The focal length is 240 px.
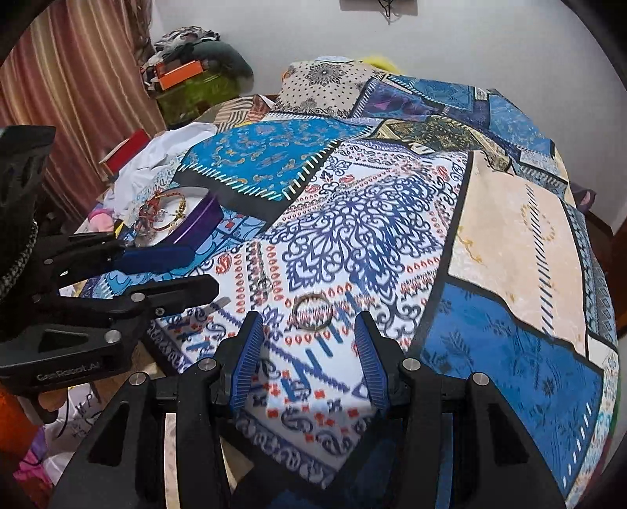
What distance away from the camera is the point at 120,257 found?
0.125 metres

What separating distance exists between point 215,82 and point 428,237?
1727 millimetres

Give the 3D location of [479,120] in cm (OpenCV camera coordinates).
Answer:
(42.5, -33.8, 40.3)

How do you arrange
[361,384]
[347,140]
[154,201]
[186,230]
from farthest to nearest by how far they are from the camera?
[347,140], [154,201], [186,230], [361,384]

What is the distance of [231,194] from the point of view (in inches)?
10.72

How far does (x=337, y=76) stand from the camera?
0.477 metres

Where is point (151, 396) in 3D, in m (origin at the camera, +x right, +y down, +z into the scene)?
(-0.050, 0.044, 0.057)

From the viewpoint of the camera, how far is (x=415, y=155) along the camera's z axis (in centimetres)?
24.8

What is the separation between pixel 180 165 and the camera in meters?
0.329

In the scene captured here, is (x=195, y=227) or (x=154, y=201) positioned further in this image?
(x=154, y=201)

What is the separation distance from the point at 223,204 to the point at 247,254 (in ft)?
0.430

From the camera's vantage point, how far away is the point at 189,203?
0.762 feet

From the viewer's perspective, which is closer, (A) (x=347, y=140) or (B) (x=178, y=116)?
(A) (x=347, y=140)

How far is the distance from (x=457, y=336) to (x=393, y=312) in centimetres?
3.9

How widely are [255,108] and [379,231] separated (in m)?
0.994

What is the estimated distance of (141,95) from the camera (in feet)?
3.697

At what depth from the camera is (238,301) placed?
142mm
